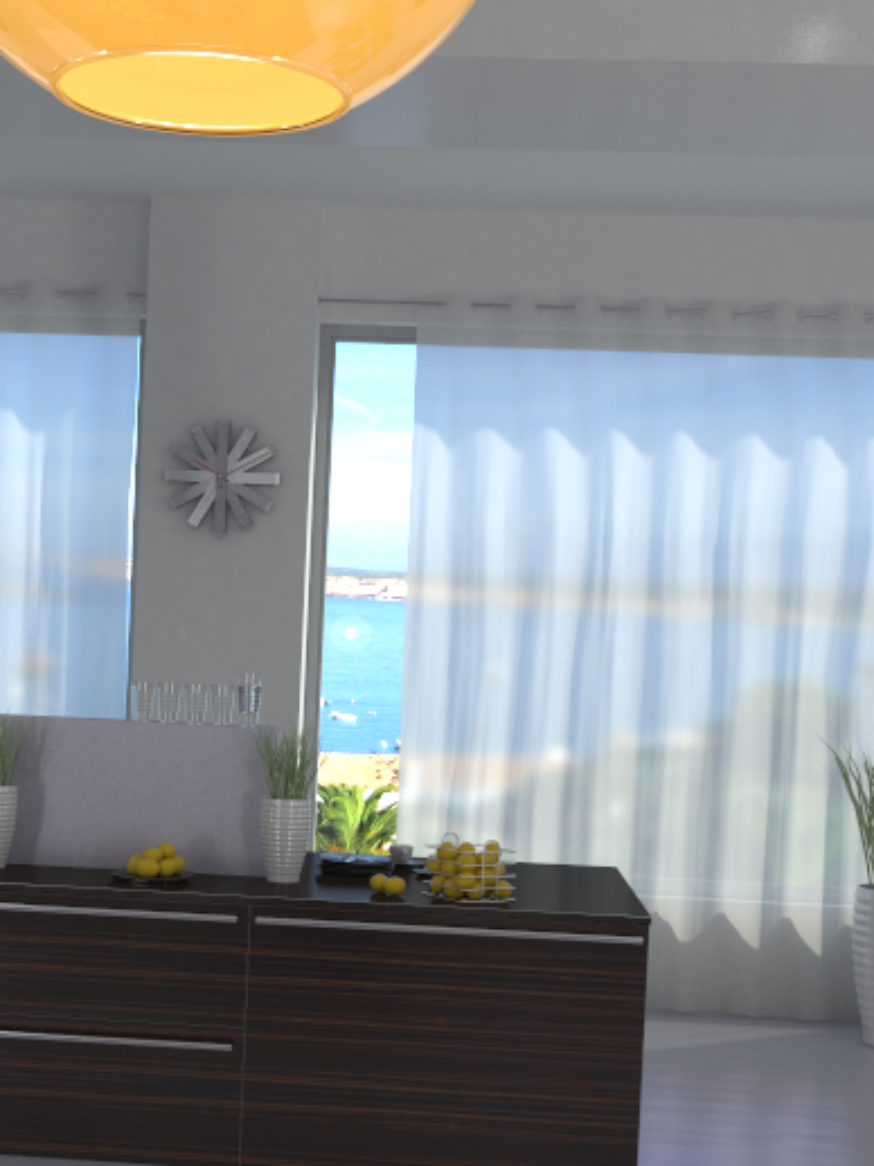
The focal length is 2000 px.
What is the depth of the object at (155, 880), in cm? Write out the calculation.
Edges: (111, 879), (189, 876)
Real span ≈ 22.5 cm
Span in the image = √((189 - 111)² + (879 - 876)²) = 78 px
Distance = focal length · real span / span in the image = 2000 · 22.5 / 78 = 576.9 cm
